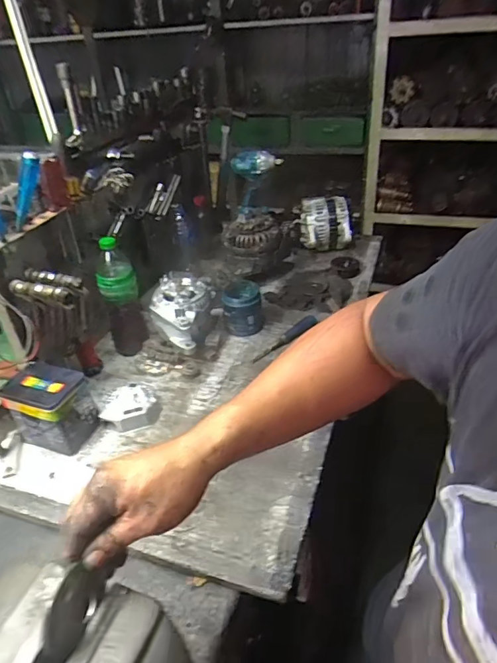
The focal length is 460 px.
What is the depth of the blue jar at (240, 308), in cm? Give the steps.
Edge pixels: (242, 279), (242, 337)
True size ≈ 13.9 cm
Size in pixels = 337 - 279 = 58 px
Distance from the camera = focal length · true size / size in pixels = 460 · 13.9 / 58 = 110.2 cm
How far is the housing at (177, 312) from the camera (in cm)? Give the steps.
Edge pixels: (185, 272), (185, 351)
True size ≈ 18.0 cm
Size in pixels = 351 - 272 = 79 px
Distance from the camera = focal length · true size / size in pixels = 460 · 18.0 / 79 = 104.8 cm
